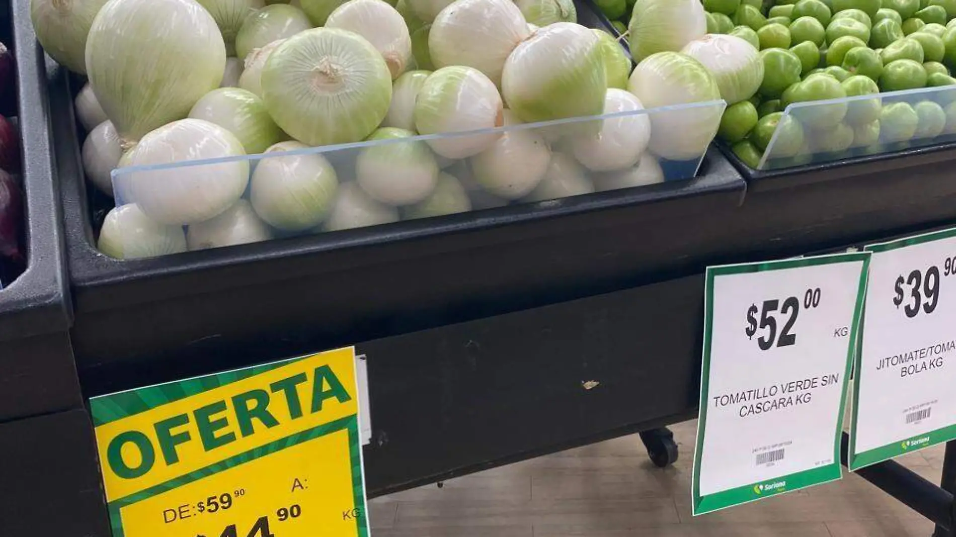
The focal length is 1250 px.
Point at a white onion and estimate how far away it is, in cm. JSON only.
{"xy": [327, 87], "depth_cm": 94.4}
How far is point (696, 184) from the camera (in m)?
1.038
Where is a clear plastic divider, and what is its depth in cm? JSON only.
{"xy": [395, 177], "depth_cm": 94.4}
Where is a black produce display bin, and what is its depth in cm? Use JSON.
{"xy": [363, 271], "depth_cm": 94.8}
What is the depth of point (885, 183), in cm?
114.2
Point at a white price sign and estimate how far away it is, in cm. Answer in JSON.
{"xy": [774, 376], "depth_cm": 114.7}
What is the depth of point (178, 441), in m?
0.920
